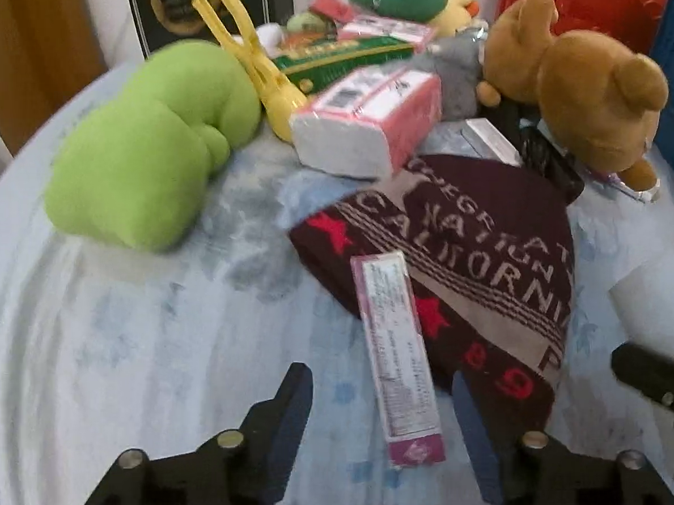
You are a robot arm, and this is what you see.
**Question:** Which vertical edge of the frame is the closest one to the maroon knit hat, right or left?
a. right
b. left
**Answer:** a

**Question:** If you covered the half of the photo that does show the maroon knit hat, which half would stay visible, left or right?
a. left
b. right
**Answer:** a

